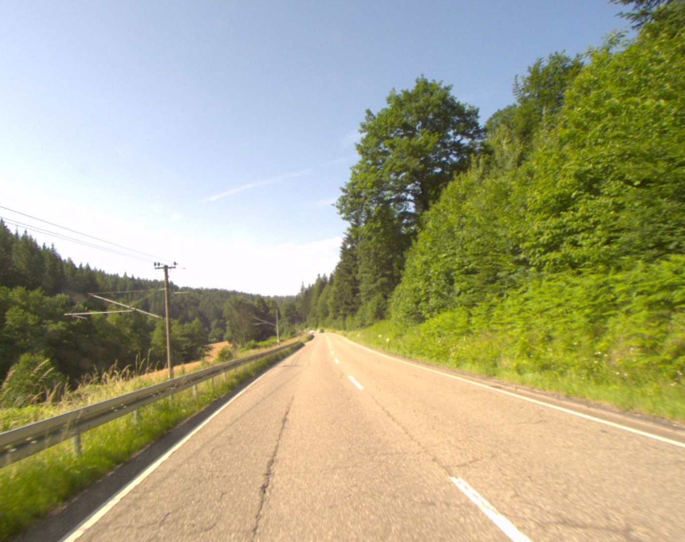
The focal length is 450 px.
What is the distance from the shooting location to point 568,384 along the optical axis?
34.7 ft

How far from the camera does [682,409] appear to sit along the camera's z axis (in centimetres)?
750

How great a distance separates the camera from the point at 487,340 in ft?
57.6

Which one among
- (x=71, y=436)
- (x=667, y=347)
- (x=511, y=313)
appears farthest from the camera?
(x=511, y=313)

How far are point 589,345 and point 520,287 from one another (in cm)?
778

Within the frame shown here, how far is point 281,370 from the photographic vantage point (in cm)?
2115

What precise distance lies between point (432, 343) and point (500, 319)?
18.0ft

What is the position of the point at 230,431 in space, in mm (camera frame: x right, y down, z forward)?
(-2047, 2882, 7604)

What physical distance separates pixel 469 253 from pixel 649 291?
13.0m

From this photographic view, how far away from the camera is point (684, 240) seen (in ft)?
33.3

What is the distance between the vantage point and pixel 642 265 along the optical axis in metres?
10.7

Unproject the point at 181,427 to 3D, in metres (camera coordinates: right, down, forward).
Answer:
(-3.11, 2.98, 7.98)

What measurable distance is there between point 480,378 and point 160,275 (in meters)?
17.2

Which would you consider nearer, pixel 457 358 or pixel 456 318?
pixel 457 358

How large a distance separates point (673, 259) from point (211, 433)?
1107 cm

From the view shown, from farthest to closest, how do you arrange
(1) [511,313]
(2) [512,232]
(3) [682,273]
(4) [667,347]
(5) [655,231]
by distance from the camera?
(2) [512,232] → (1) [511,313] → (5) [655,231] → (3) [682,273] → (4) [667,347]

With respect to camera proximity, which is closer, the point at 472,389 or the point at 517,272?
the point at 472,389

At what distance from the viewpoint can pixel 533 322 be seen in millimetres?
14511

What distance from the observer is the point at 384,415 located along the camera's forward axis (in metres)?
9.24

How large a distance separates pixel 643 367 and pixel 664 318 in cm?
214

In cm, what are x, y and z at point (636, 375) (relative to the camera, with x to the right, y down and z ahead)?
(553, 203, 893)

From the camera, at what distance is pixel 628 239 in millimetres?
10228
